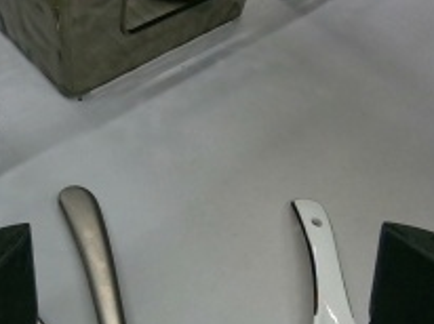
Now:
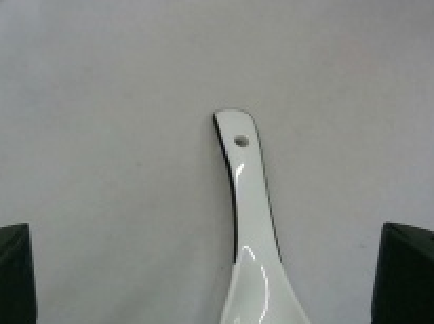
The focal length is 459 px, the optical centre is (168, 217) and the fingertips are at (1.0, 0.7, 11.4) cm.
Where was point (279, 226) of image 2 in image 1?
[350, 289]
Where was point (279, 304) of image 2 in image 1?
out of view
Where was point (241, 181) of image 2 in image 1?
[318, 252]
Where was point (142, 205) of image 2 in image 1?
[238, 265]
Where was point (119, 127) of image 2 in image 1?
[219, 206]
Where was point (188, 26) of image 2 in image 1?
[271, 137]
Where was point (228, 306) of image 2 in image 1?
out of view
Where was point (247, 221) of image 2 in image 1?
[324, 282]
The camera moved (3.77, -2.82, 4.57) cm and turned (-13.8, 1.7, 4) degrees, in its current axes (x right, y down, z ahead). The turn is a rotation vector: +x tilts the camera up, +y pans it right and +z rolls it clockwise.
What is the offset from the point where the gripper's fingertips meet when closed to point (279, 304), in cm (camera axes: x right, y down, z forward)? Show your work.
Same point in image 1: out of view, so can't triangulate
Depth ~ 16.8 cm
Right of the camera = (x - centre x) * depth / focal length = (279 - 168) * 16.8 / 459 = 4.1 cm
Down from the camera = (y - centre y) * depth / focal length = (304 - 217) * 16.8 / 459 = 3.2 cm
From the fingertips = (right, down, depth) - fingertips = (4.1, 3.2, 16.8) - (1.0, 0.7, 11.4) = (3.1, 2.5, 5.4) cm
Would the fingertips close on that exact spot? no
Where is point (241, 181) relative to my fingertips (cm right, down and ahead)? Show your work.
Same point in image 1: (318, 252)
Lens distortion: small
With the camera's turn undone = (318, 252) rotated by (13.8, -1.7, -4) degrees = (303, 131)
Disparity in x = 303 - 241 = 62 px
Pixels from centre = 303 - 168 = 135 px
Depth = (focal length * move right - pixels from centre * move ahead) / disparity = (459 * 3.77 - 135 * 4.57) / 62 = (1730.43 - 616.95) / 62 = 1113.48 / 62 = 18.0 cm
Right of the camera = (x - centre x) * depth / focal length = (241 - 168) * 18.0 / 459 = 2.9 cm
Down from the camera = (y - centre y) * depth / focal length = (181 - 217) * 18.0 / 459 = -1.4 cm
From the fingertips = (right, down, depth) - fingertips = (2.9, -1.4, 18.0) - (1.0, 0.7, 11.4) = (1.9, -2.1, 6.6) cm
Would the fingertips close on that exact spot? no
